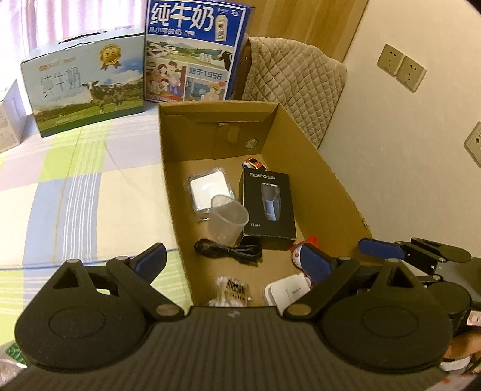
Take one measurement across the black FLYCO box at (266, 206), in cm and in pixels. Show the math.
Real size ≈ 13.0 cm
Endpoints: (265, 170), (269, 248)
Size in pixels = √((269 − 265)² + (248 − 170)²) = 78 px
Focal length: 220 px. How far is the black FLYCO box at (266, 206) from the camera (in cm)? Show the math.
Distance = focal length × real size ÷ size in pixels = 220 × 13.0 ÷ 78 = 36.7 cm
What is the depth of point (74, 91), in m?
0.35
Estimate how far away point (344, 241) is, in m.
0.27
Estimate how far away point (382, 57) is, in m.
0.51
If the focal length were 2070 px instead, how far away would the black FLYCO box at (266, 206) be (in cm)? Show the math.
Distance = focal length × real size ÷ size in pixels = 2070 × 13.0 ÷ 78 = 345.0 cm
